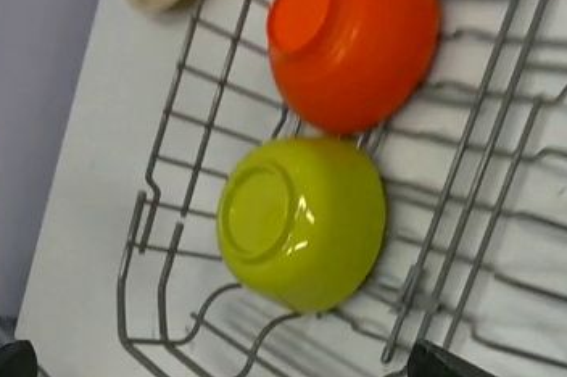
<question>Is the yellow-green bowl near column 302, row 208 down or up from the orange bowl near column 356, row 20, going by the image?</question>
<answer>down</answer>
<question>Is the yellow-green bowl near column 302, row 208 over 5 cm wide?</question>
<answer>yes</answer>
